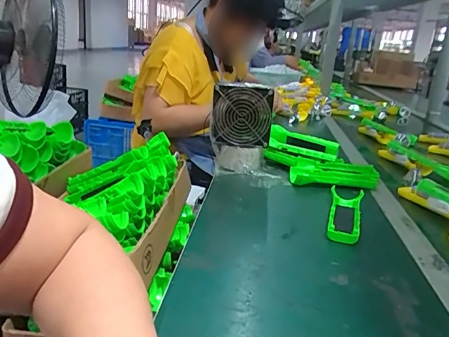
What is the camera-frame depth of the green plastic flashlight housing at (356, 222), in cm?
63.8
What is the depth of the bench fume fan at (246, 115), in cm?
83.5
